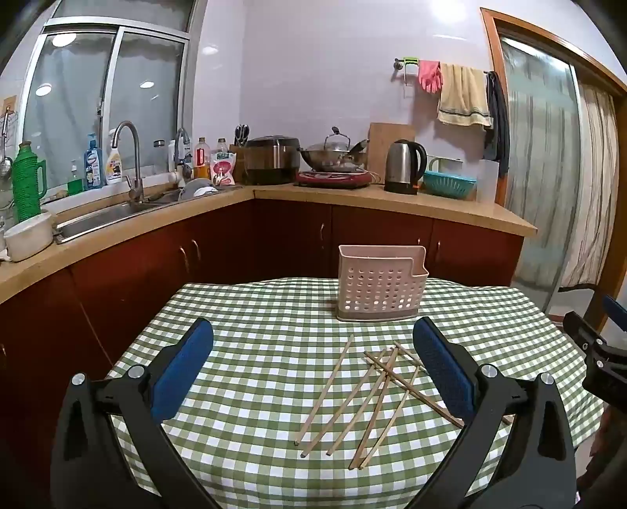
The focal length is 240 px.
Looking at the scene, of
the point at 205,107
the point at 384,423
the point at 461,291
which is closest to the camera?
the point at 384,423

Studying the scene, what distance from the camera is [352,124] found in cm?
125.4

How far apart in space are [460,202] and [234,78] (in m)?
1.661

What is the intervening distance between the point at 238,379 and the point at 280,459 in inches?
5.88

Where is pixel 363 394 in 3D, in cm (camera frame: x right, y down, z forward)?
(7.3, 21.1, 31.2)

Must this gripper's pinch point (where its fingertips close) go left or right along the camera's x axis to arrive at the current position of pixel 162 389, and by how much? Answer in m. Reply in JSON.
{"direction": "left", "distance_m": 0.053}

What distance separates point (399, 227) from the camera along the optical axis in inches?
31.60

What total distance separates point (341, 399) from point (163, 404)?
306mm

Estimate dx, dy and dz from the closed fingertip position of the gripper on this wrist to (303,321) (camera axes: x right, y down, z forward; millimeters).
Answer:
(-22, 106, 352)

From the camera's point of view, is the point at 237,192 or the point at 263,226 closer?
the point at 237,192

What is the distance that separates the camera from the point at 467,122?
91.5 centimetres

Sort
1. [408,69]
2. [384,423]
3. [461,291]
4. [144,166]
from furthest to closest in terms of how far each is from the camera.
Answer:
[144,166]
[408,69]
[461,291]
[384,423]

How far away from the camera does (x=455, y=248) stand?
74.3cm

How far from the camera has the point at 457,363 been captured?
0.237 ft

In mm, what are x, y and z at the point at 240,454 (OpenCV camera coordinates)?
(-90, 247, 209)

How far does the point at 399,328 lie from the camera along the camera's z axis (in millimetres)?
456

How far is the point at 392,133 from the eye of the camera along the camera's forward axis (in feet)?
3.796

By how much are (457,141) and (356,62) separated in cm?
75.0

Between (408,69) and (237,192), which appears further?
(408,69)

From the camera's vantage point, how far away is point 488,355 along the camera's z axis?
0.351 metres

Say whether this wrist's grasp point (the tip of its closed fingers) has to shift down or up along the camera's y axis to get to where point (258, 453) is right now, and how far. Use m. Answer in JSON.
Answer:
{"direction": "down", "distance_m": 0.211}

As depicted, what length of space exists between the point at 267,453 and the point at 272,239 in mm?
892

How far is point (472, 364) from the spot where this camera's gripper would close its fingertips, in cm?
8.6

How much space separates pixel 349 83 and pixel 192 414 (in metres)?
1.573

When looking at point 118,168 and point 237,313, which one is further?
point 118,168

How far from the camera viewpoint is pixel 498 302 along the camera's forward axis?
513 millimetres

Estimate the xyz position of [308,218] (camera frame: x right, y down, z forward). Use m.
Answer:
(-0.023, -0.134, 0.937)
